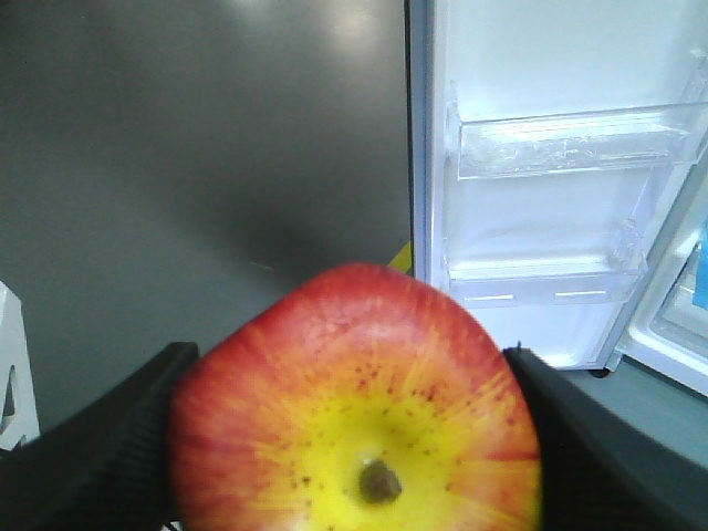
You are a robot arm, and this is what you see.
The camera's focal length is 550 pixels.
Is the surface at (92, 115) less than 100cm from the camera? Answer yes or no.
No
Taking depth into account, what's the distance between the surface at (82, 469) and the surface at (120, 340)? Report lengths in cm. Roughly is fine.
Approximately 142cm.
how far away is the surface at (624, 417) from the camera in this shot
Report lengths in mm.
1115mm, roughly.
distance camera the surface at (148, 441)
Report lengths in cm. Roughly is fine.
That's 9cm.
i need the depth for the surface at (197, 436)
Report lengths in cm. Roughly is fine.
Approximately 9cm.
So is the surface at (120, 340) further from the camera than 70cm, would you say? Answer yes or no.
Yes
